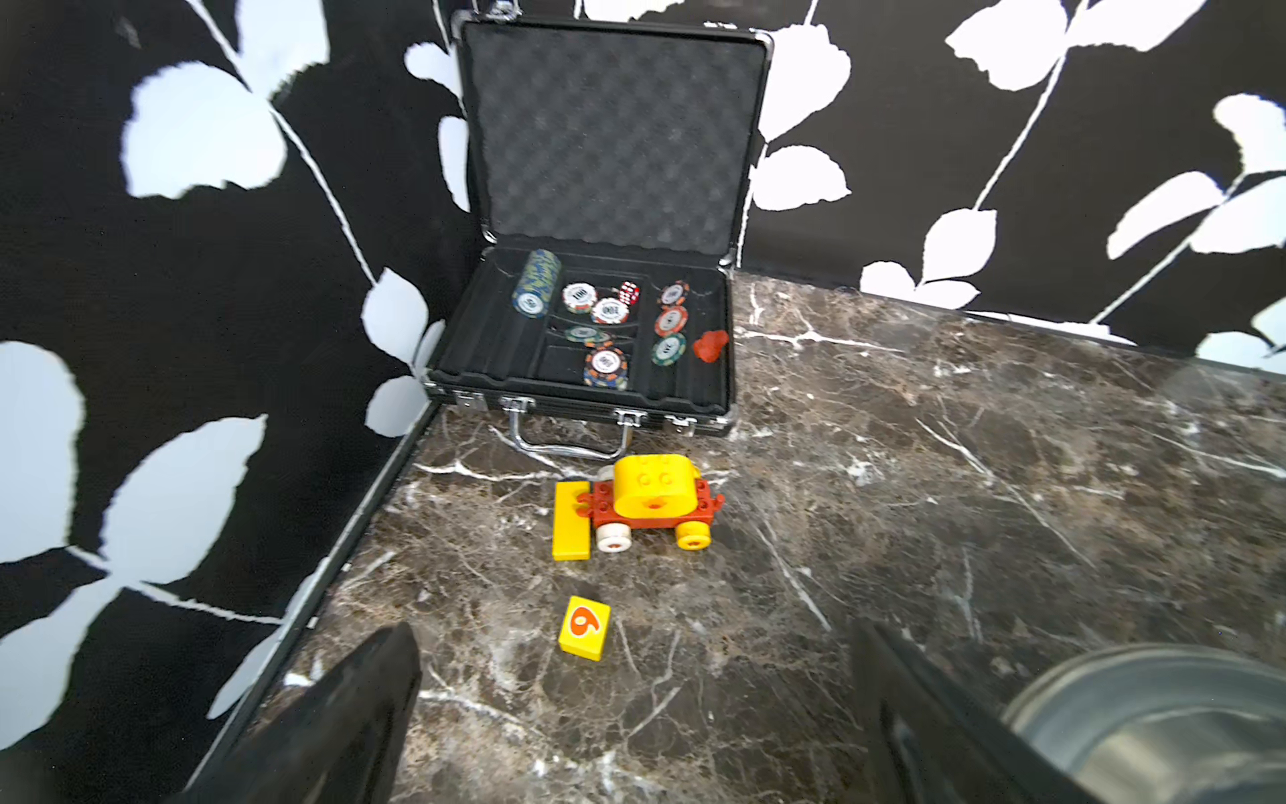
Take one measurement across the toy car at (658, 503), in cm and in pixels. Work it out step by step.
True span ≈ 13.8 cm
Edge pixels: (554, 512), (723, 498)
Apparent span = √((723 - 554)² + (512 - 498)²) = 170 px
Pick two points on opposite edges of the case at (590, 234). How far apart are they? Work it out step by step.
True span ≈ 30.0 cm
Edge pixels: (481, 224), (735, 248)
Apparent span = √((735 - 481)² + (248 - 224)²) = 255 px
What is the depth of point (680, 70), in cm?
42.6
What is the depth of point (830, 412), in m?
0.454
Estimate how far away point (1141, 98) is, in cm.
39.9
